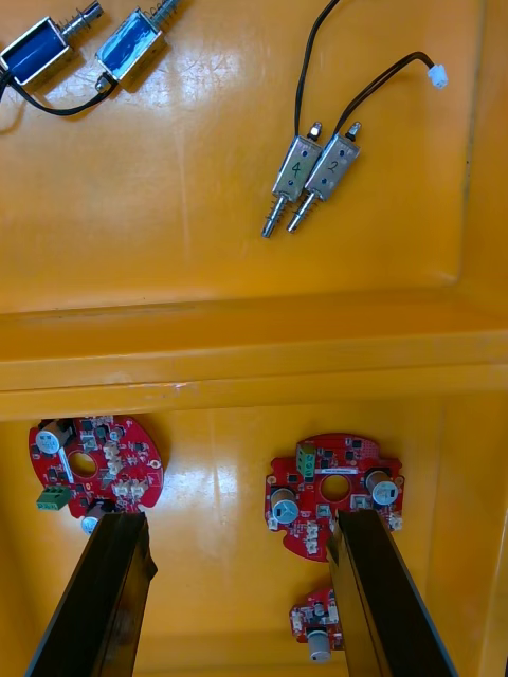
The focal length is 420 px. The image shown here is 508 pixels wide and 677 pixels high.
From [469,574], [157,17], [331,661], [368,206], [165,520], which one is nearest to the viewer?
[157,17]

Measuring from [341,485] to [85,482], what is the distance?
0.17 metres

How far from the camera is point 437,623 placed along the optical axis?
296 mm

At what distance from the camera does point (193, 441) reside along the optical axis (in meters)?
0.27

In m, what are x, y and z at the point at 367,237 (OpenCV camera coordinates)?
(0.068, -0.050, 0.228)

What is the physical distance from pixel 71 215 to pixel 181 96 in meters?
0.09

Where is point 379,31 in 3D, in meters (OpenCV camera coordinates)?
(0.065, -0.143, 0.198)

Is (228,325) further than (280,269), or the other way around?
(280,269)

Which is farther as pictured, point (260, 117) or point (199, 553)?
point (199, 553)

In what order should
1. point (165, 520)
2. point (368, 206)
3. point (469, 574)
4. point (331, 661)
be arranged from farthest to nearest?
1. point (331, 661)
2. point (165, 520)
3. point (469, 574)
4. point (368, 206)

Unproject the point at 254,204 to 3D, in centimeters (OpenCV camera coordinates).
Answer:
(0.6, -6.6, 22.3)

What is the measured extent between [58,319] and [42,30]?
13.8 cm

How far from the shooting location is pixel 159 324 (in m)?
0.21

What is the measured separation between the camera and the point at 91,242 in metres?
0.23

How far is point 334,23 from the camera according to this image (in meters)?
0.20

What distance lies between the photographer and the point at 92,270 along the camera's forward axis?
0.23 m

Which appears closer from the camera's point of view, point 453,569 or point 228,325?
point 228,325

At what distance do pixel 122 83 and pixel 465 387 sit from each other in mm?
219

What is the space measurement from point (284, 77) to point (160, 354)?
0.488 feet

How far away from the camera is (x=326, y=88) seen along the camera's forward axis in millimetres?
206

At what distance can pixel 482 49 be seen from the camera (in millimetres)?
200

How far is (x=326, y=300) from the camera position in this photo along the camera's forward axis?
0.23 m

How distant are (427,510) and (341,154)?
23.9 centimetres
